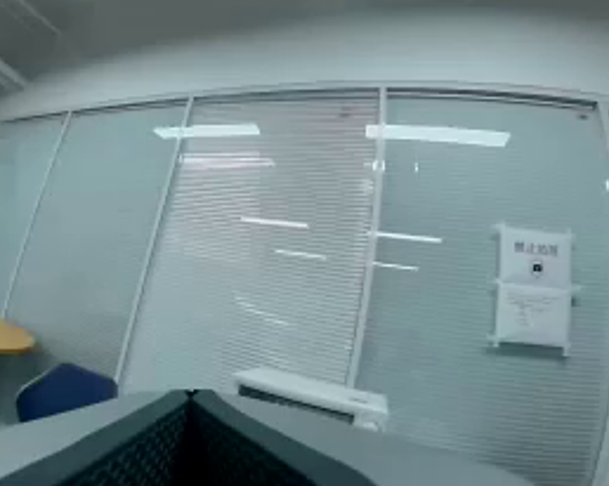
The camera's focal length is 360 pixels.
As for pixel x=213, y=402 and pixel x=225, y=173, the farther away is pixel x=225, y=173.
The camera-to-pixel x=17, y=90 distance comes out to 7.9 feet.
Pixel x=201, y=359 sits 5.0 feet from the camera.
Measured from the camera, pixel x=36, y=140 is 7.0 feet away.
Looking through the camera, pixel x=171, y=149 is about 6.1 feet away.
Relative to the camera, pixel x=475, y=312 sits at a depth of 4.6 feet.
